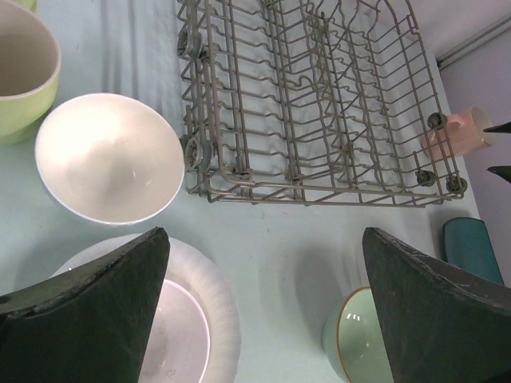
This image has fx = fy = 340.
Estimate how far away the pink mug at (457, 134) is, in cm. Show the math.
Real size ≈ 7.9 cm
Endpoints: (450, 115), (464, 154)
Size in the image = √((464 - 450)² + (154 - 115)²) = 41 px
Distance = focal length · real size / size in the image = 340 · 7.9 / 41 = 65.5 cm
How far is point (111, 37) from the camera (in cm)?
38.0
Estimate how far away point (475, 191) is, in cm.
84.7
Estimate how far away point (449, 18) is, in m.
0.78
